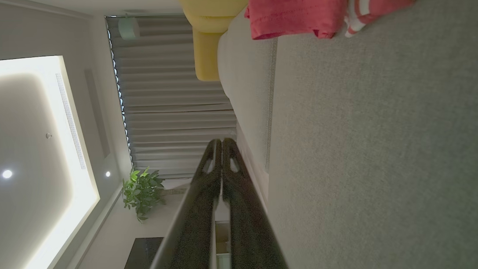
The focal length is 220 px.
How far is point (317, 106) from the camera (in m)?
0.213
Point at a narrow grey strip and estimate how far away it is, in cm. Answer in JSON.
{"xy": [58, 74], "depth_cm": 268.7}
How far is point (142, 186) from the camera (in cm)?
332.7
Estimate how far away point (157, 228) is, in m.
3.108
